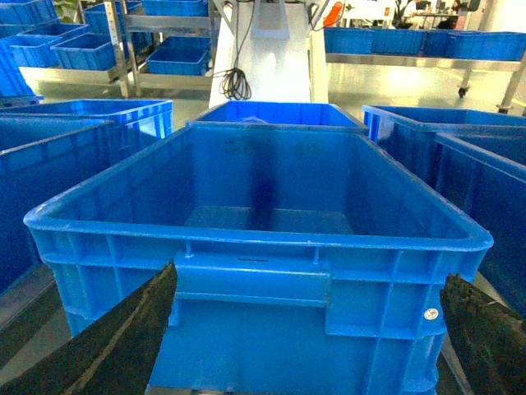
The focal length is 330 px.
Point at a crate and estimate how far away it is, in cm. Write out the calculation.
Position in the image: (309, 285)
Edges: (38, 246), (476, 271)
Apparent size = √((476 - 38)² + (271 - 246)²) = 439 px
Actual size ≈ 29.6 cm
Distance = focal length × actual size / apparent size = 330 × 29.6 / 439 = 22.3 cm
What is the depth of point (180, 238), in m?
0.206
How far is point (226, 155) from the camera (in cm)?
61.0
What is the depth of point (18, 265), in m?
0.407
